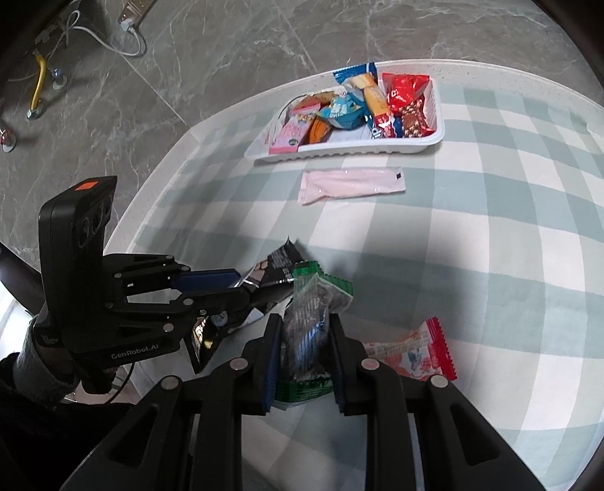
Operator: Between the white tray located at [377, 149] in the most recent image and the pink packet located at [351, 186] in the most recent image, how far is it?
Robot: approx. 6.5 cm
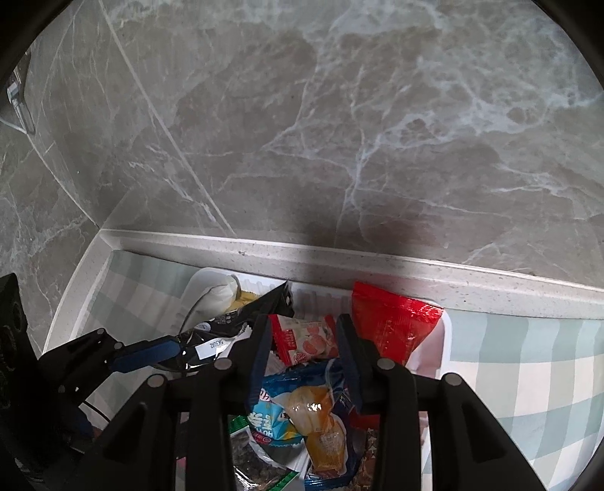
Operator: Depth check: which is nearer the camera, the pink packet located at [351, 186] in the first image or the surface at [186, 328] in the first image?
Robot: the surface at [186, 328] in the first image
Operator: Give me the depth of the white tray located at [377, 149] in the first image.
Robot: approx. 22.2 cm
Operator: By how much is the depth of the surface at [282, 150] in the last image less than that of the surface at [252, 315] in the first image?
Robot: 7.0 cm
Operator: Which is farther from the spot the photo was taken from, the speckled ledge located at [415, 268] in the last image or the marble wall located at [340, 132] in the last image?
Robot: the speckled ledge
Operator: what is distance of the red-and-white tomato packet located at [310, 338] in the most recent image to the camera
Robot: approx. 16.9 cm
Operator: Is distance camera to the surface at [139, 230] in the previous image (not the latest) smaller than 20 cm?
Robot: no
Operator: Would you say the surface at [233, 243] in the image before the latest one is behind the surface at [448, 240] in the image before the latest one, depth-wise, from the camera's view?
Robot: yes
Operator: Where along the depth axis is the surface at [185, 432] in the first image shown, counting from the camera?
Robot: approx. 5.2 cm
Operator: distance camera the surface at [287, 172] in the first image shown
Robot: approx. 29.0 cm
